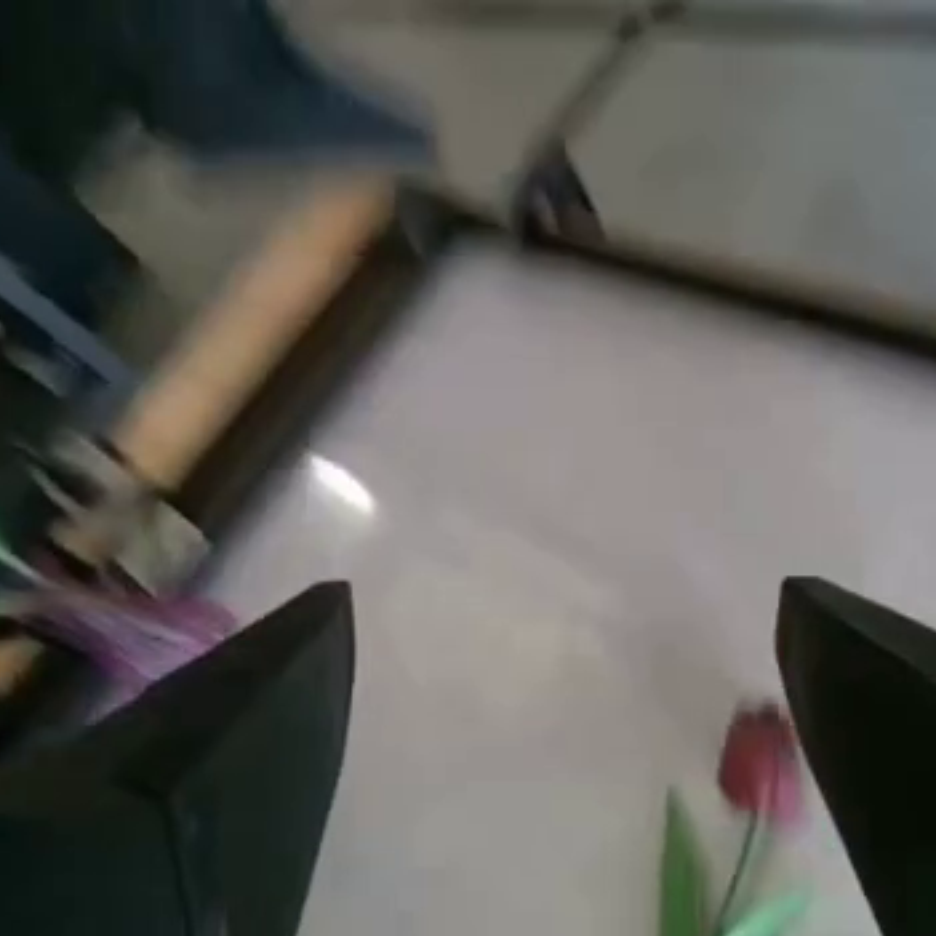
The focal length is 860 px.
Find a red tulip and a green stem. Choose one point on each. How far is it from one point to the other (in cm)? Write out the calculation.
Red tulip: pixel (761, 748), depth ≈ 35.4 cm
Green stem: pixel (756, 822), depth ≈ 35.8 cm
Offset across the image ≈ 3.3 cm
Depth offset = 35.8 - 35.4 = 0.4 cm
Straight-line distance = √(offset across the image² + depth offset²) = √(3.3² + 0.4²) = 3.3 cm
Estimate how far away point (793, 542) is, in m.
0.412
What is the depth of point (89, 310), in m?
2.431
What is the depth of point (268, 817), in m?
0.074
